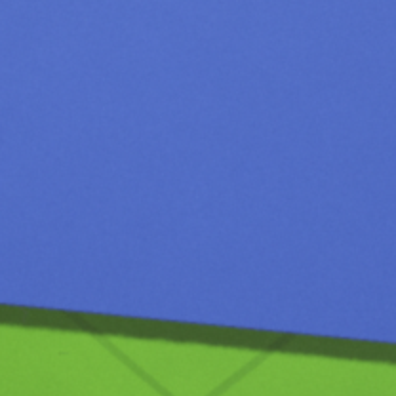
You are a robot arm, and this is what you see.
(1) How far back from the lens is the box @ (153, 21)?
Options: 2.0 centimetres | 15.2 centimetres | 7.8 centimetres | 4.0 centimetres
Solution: 15.2 centimetres
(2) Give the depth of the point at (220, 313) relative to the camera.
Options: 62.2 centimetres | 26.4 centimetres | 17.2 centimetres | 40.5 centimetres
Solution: 17.2 centimetres
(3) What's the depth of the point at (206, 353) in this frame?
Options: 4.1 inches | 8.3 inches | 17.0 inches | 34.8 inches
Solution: 8.3 inches
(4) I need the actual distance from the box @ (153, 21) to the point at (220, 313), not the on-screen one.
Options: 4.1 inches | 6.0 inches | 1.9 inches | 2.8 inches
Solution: 1.9 inches
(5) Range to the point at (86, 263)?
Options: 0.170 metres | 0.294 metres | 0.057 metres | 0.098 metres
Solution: 0.170 metres
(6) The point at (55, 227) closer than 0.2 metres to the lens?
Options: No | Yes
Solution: Yes
